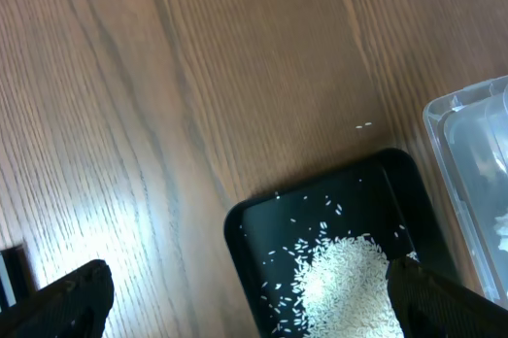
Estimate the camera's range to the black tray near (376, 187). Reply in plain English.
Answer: The camera is 32.1 cm from the black tray.
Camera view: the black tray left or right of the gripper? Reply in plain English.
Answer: Hmm, right.
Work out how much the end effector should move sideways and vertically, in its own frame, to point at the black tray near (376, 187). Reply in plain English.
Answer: Move 13.2 cm to the right and 9.1 cm down.
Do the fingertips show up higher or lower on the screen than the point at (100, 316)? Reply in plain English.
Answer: The fingertips are higher in the picture.
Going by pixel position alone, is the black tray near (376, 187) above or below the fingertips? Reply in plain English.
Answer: In the image, the black tray near (376, 187) is above the fingertips.
